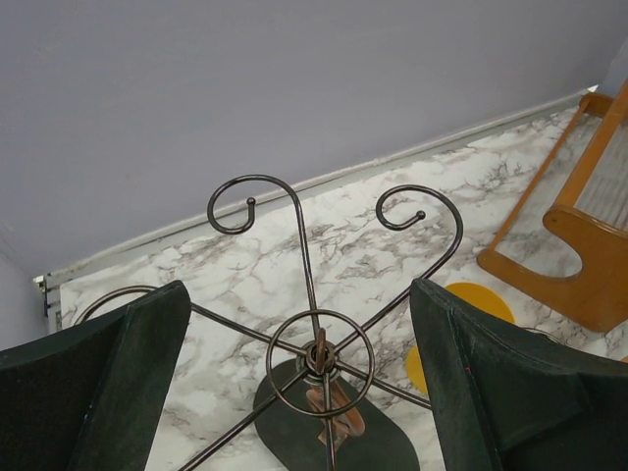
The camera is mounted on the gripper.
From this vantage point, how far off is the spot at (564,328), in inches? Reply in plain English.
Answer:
The spot at (564,328) is at a depth of 21 inches.
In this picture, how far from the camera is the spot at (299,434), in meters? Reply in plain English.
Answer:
The spot at (299,434) appears at a camera distance of 0.45 meters.
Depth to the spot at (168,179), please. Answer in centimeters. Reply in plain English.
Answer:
The camera is separated from the spot at (168,179) by 58 centimeters.
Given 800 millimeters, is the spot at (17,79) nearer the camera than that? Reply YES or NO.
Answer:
YES
